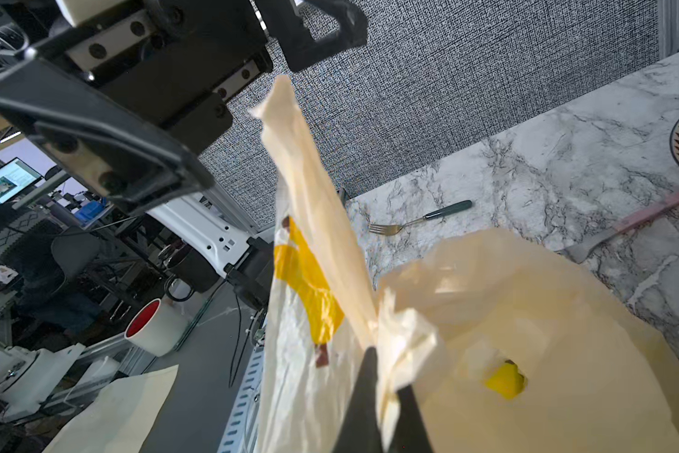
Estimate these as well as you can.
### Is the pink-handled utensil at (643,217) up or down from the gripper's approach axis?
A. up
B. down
B

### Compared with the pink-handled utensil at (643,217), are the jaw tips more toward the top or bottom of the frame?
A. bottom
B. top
A

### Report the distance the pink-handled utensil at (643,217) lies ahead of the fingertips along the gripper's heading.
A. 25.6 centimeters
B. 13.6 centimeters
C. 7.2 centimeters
A

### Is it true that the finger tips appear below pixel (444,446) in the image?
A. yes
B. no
B

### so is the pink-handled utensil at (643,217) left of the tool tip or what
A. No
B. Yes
A

